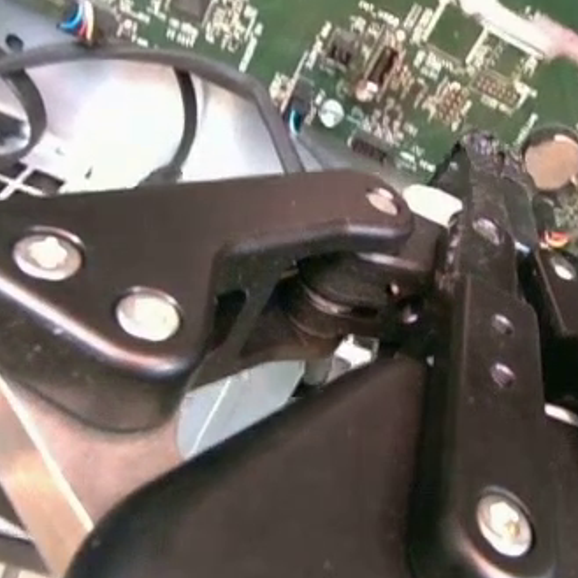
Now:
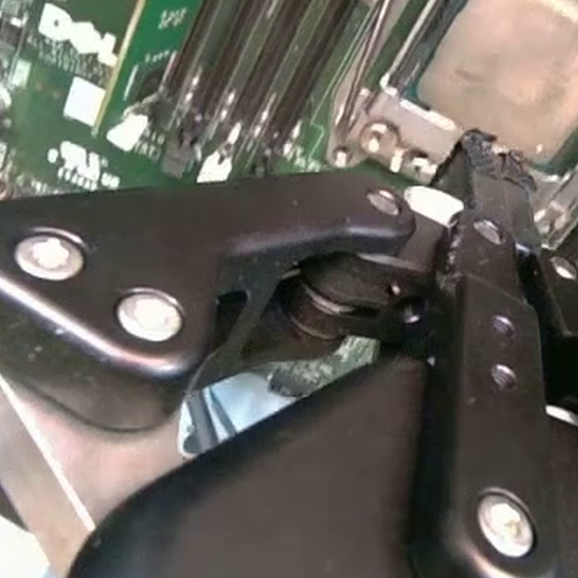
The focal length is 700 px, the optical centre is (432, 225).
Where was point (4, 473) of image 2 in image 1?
on the gripper
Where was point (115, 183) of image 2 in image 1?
out of view
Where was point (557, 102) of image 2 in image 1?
out of view
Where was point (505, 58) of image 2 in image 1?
out of view
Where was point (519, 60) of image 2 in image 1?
out of view
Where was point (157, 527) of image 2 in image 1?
on the gripper
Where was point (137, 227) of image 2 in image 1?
on the gripper
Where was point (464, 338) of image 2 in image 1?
on the gripper
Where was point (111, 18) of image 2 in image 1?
out of view
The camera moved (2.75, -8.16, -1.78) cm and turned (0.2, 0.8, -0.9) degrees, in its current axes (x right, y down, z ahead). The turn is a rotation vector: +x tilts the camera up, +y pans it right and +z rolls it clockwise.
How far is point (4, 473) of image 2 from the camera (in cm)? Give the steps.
In image 1: it moves with the camera, so can't triangulate
Depth by eye ~ 6.7 cm
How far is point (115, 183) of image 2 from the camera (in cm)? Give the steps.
In image 1: out of view, so can't triangulate
Depth by eye ~ 20.5 cm
